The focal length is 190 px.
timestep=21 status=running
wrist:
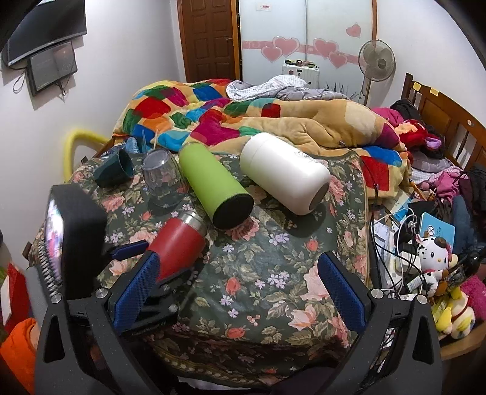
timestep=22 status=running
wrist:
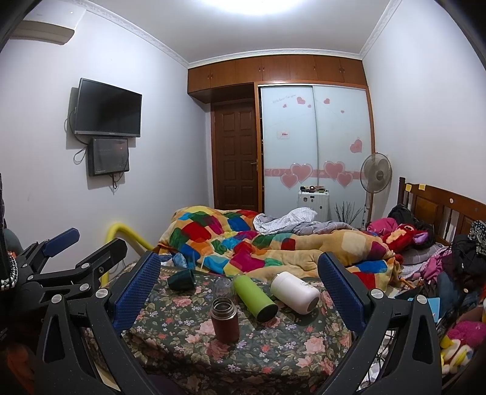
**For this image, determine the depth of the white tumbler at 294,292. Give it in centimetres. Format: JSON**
{"value_cm": 44}

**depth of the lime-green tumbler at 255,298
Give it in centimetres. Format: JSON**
{"value_cm": 46}

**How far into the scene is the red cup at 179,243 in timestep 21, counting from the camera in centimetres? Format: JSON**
{"value_cm": 21}

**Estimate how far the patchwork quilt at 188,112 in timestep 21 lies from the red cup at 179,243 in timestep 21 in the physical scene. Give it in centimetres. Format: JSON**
{"value_cm": 80}

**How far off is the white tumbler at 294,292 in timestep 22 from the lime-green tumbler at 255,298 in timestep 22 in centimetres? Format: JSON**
{"value_cm": 11}

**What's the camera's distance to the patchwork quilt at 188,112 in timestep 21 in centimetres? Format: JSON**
{"value_cm": 83}

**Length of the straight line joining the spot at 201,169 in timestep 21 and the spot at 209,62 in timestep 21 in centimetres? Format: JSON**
{"value_cm": 276}

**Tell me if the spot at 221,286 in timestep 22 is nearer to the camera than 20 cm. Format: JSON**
{"value": false}

